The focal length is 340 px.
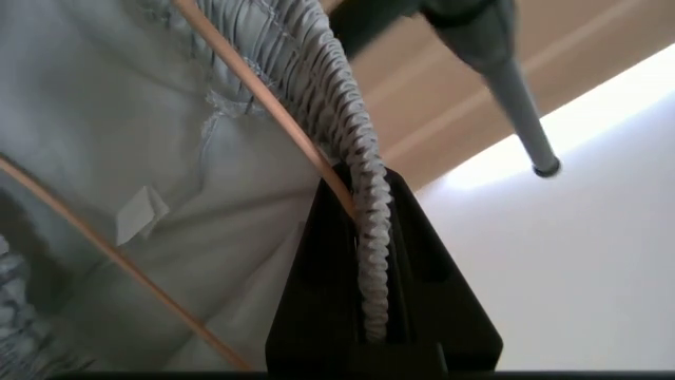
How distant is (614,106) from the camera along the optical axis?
28.70 inches

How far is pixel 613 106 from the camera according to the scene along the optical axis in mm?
730

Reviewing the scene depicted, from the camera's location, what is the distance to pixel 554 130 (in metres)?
0.783

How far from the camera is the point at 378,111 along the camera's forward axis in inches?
31.06

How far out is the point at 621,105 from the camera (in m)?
0.723

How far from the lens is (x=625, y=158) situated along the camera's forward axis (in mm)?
715

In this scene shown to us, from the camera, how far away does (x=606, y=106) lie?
28.96 inches

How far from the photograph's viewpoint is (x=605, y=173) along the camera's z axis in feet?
2.394
